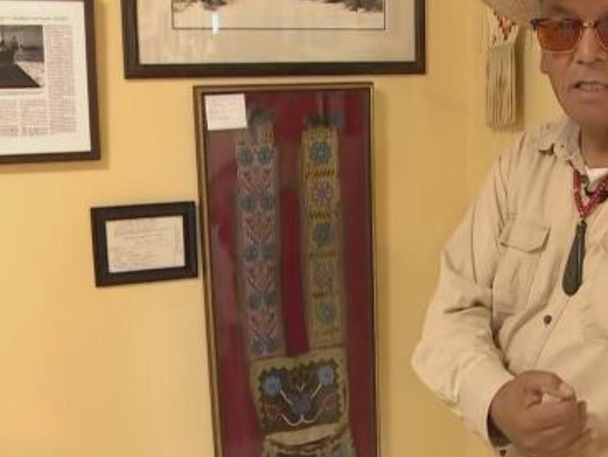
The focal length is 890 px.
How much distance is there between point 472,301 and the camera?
152 cm

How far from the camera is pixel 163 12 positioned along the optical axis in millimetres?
1906

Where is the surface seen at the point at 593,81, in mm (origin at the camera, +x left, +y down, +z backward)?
(-412, -209, -1233)

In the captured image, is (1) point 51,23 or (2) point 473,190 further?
(2) point 473,190

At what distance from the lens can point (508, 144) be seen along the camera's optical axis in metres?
2.04

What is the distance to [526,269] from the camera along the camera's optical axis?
4.64 ft

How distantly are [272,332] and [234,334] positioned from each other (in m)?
0.09

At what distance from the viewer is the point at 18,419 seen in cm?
195

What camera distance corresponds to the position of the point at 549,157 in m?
1.45

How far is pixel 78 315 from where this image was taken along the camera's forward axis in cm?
196

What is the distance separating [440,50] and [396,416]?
2.99 ft

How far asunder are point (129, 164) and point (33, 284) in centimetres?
32

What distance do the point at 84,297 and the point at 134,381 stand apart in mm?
219

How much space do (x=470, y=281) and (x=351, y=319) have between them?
1.96 ft

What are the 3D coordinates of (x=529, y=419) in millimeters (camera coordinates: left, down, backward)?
(-319, 271, -1229)

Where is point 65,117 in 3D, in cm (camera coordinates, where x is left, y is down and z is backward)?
(48, -22, -188)

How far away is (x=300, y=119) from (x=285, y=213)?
8.3 inches

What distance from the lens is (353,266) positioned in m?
2.08

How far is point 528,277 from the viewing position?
55.6 inches
